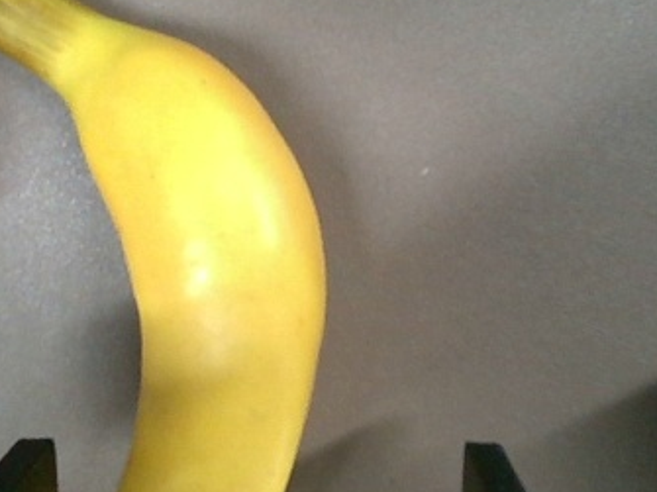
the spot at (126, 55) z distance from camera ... 146 millimeters
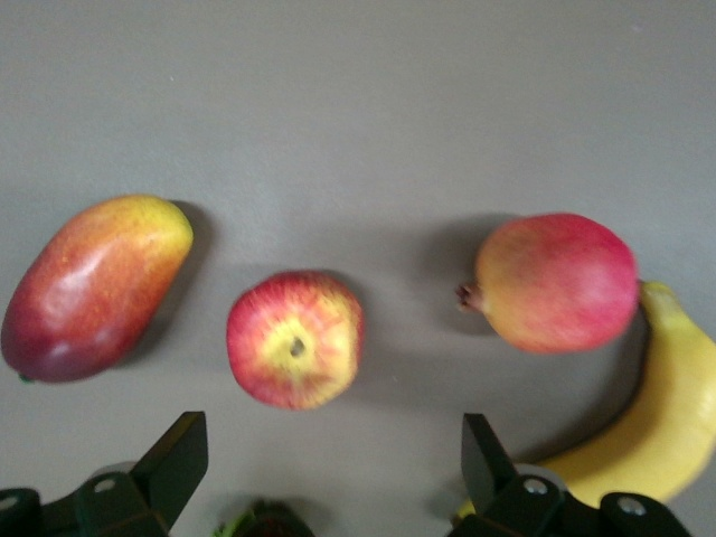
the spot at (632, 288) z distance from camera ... 205 millimeters
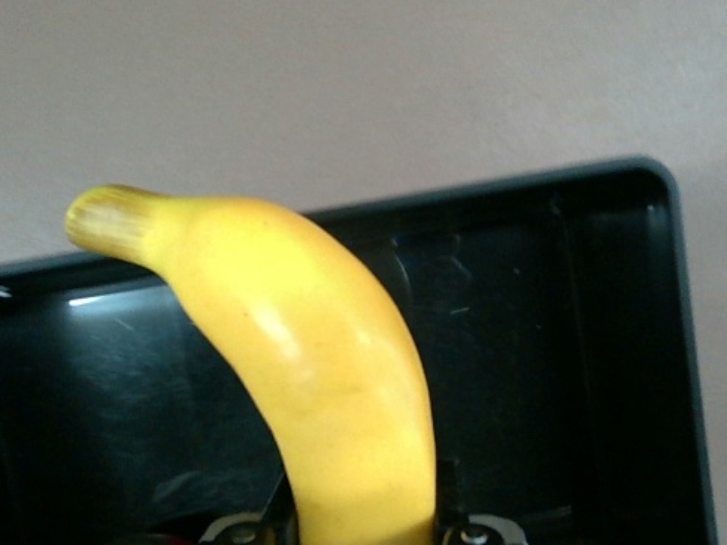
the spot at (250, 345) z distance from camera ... 123 millimeters
